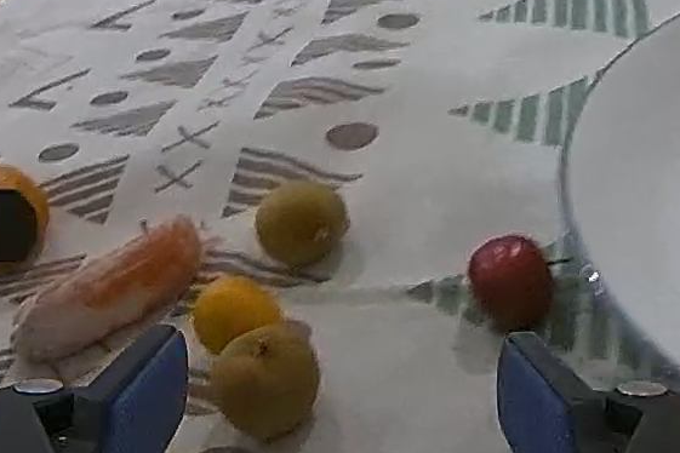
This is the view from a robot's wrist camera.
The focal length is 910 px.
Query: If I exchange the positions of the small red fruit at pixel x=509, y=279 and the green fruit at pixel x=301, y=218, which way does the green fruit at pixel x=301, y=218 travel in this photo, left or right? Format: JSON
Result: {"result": "right"}
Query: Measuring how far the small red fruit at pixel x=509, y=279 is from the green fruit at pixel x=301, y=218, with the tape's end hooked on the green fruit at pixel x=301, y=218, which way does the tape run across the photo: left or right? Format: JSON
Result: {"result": "right"}
